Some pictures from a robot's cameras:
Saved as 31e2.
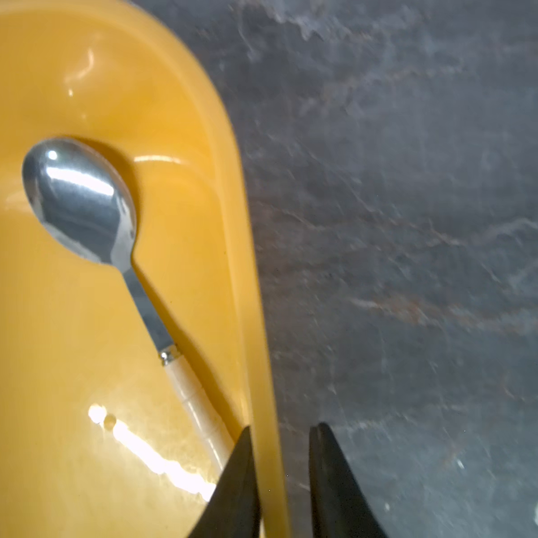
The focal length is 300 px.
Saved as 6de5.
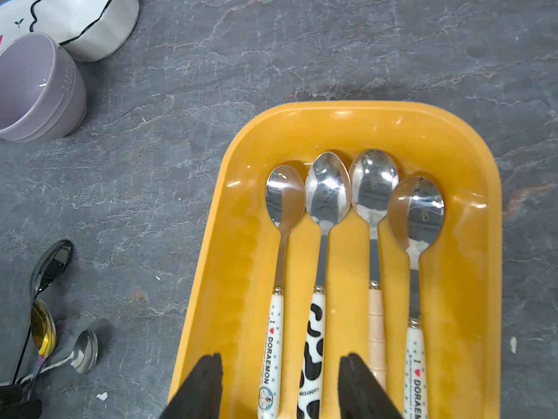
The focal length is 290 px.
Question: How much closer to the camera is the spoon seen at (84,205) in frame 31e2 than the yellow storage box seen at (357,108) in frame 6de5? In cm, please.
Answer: 6.2 cm

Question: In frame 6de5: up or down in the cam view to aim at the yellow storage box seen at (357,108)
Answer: up

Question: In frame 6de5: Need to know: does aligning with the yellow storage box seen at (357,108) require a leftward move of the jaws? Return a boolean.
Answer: false

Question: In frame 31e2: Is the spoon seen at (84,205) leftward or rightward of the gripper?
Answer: left

